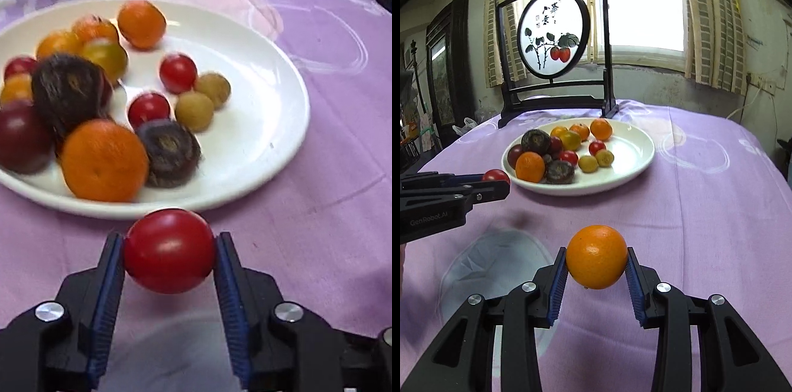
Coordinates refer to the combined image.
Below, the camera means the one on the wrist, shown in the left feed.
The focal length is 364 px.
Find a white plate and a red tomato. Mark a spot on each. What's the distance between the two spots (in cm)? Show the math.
White plate: at (268, 120), depth ~ 25.7 cm
Red tomato: at (170, 250), depth ~ 10.8 cm
Gap in the image plane ~ 9.0 cm
Depth gap = 25.7 - 10.8 = 14.9 cm
Straight-line distance = sqrt(gap in the image plane**2 + depth gap**2) = sqrt(9.0**2 + 14.9**2) = 17.4 cm
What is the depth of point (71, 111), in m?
0.190
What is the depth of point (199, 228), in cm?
11.3
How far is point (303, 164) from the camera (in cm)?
24.6
